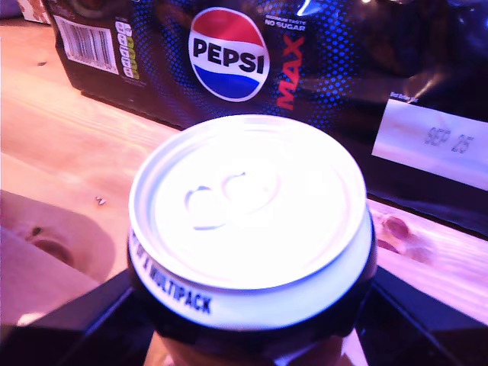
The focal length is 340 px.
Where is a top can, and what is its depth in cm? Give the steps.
Position in the image: (248, 202)
Opposite edges: (130, 202), (365, 202)
Apparent size = 365 − 130 = 235 px
Actual size ≈ 5.3 cm
Distance from the camera = focal length × actual size ÷ apparent size = 340 × 5.3 ÷ 235 = 7.7 cm
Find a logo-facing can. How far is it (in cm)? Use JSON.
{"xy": [253, 245], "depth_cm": 7.0}
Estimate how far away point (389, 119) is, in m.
0.184
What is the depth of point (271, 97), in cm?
21.3
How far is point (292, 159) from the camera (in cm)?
8.8
